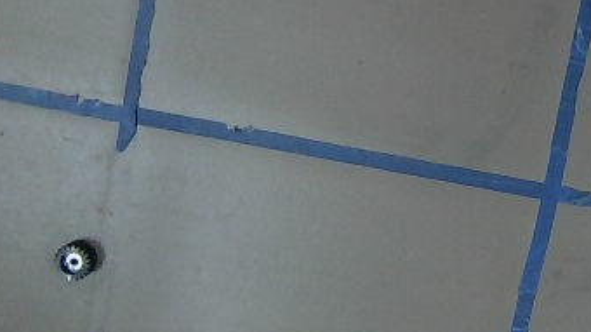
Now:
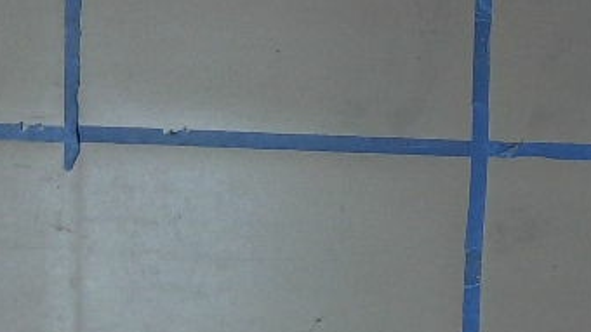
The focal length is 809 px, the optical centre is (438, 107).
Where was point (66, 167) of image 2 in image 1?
[119, 148]
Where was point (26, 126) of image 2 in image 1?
[82, 99]
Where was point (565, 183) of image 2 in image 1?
out of view
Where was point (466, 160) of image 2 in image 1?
[535, 202]
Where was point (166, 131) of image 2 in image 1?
[230, 126]
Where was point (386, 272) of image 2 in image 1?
[435, 302]
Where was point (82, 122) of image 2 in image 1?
[142, 104]
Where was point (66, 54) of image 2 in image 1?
[136, 31]
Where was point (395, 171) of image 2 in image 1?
[460, 202]
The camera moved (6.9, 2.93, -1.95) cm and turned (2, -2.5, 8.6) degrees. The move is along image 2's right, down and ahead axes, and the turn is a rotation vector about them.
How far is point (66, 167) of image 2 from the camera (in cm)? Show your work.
Match in image 1: (119, 148)
Lens distortion: small
Without the rotation = (119, 148) rotated by (-2, 2.5, -8.6) degrees = (170, 219)
Disparity in x = 170 - 66 = 104 px
Pixels from centre = 170 - 438 = -268 px
Depth = (focal length · move right - pixels from centre · move ahead) / disparity = (809 · 6.9 - (-268) · (-1.95)) / 104 = (5582.1 - 522.6) / 104 = 5059.5 / 104 = 48.6 cm
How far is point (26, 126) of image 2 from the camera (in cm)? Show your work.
Match in image 1: (82, 99)
Lens distortion: small
Without the rotation = (82, 99) rotated by (-2, 2.5, -8.6) degrees = (128, 177)
Disparity in x = 128 - 26 = 102 px
Pixels from centre = 128 - 438 = -310 px
Depth = (focal length · move right - pixels from centre · move ahead) / disparity = (809 · 6.9 - (-310) · (-1.95)) / 102 = (5582.1 - 604.5) / 102 = 4977.6 / 102 = 48.8 cm
